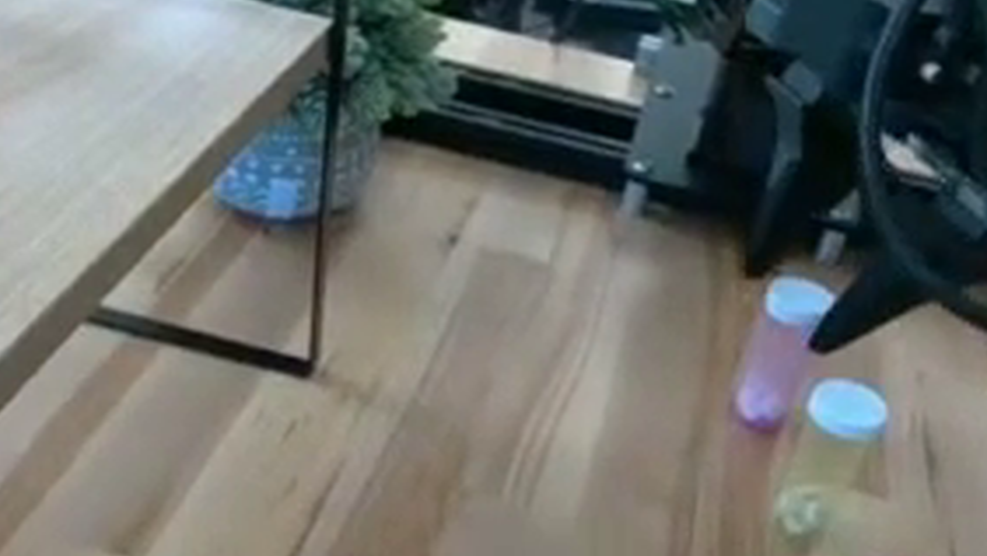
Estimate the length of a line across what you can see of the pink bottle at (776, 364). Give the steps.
Real size ~ 6.5 cm
Edges: (755, 428), (803, 282)
Size in pixels = sqrt((803 - 755)**2 + (428 - 282)**2) = 154 px
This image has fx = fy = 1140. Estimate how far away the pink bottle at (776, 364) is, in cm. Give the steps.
Depth = focal length * real size / size in pixels = 1140 * 6.5 / 154 = 48.1 cm
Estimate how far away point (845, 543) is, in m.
0.430
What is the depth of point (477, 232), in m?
0.564
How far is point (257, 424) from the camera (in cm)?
43.0
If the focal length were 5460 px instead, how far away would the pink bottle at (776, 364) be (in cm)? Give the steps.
Depth = focal length * real size / size in pixels = 5460 * 6.5 / 154 = 230.5 cm
